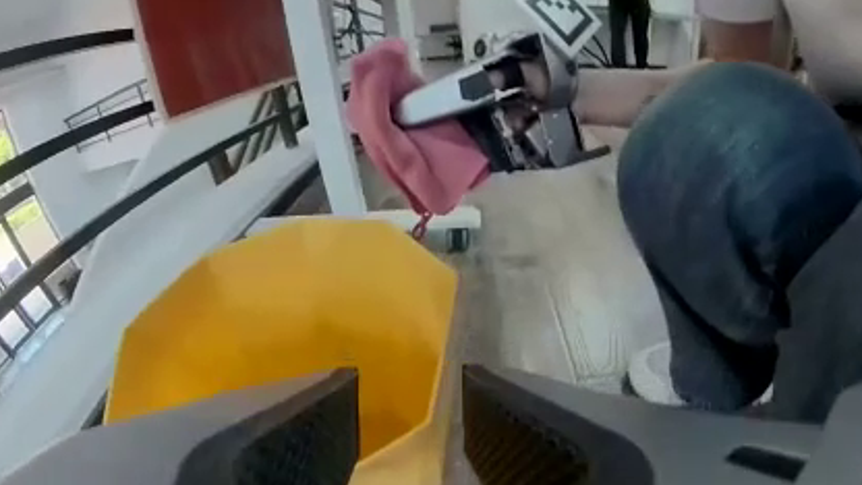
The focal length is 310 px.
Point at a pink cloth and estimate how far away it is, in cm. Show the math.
Pixel: (434, 162)
Opposite edges: (357, 58), (459, 202)
Span in the image = √((459 − 357)² + (202 − 58)²) = 176 px
Physical span ≈ 12.8 cm
Distance from the camera = focal length × physical span ÷ span in the image = 310 × 12.8 ÷ 176 = 22.5 cm
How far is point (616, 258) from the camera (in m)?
0.589
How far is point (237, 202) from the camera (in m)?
0.849
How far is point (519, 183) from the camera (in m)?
0.942
